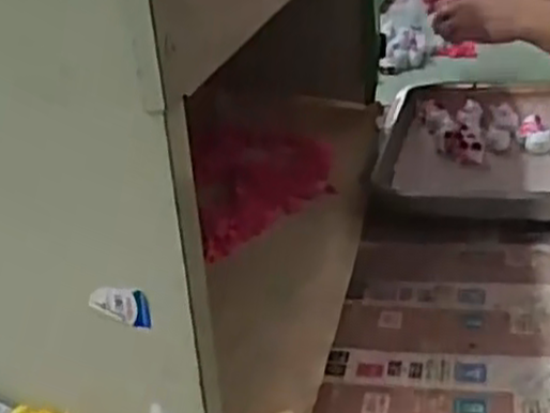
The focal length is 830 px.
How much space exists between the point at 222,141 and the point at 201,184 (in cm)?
7.5

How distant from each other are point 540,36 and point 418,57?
0.15 metres

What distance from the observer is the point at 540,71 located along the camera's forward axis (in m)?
0.92

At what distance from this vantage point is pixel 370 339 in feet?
1.77

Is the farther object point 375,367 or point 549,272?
point 549,272

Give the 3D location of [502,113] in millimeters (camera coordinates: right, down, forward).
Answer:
(215, -87, 791)

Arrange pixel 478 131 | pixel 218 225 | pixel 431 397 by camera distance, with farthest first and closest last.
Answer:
pixel 478 131 > pixel 218 225 > pixel 431 397

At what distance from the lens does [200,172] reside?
0.77m

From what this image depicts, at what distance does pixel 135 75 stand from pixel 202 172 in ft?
1.41

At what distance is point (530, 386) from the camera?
1.572 ft

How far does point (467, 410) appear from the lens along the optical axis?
0.47m

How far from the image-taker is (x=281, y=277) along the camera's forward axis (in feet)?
1.96

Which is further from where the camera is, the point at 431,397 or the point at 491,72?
the point at 491,72

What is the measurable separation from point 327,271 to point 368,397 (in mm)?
135

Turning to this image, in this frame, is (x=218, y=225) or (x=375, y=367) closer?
(x=375, y=367)

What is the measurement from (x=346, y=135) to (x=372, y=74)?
0.18 meters

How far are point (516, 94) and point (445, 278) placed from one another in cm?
27.3

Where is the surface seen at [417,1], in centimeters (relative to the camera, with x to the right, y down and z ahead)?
(18.9, -27.0, 112.2)

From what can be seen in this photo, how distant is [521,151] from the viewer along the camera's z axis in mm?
748

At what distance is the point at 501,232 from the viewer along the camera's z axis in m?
0.63

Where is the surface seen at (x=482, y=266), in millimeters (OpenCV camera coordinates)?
(151, 44, 603)

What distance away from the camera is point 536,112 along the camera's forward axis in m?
0.76

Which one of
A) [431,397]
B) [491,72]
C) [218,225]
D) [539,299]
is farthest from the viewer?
[491,72]
